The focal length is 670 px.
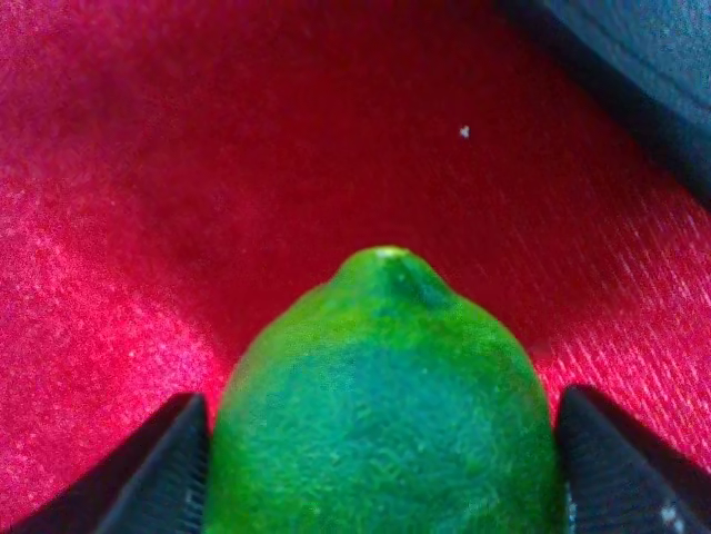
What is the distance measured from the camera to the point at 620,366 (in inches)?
5.30

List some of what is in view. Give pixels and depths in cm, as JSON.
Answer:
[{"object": "lime", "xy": [383, 406], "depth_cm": 9.2}]

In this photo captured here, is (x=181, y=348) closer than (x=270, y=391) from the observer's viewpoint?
No

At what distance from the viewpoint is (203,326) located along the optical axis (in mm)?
146

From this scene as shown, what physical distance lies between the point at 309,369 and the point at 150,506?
27 mm

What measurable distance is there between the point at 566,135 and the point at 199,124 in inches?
2.77

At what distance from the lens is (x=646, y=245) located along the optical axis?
5.04 inches

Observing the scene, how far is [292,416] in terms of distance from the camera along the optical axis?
0.09 m

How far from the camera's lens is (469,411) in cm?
9.4

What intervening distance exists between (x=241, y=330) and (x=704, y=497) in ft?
0.30

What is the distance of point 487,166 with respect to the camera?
0.13m

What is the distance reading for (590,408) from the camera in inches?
4.08

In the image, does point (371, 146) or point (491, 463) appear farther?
point (371, 146)

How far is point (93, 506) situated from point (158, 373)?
0.236 ft

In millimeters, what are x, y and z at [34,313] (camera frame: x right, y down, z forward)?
(-72, 11, 153)

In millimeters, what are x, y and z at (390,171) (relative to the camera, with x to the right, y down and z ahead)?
(7, -17, 130)

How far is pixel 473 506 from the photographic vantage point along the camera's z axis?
91mm

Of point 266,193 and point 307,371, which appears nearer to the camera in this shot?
point 307,371
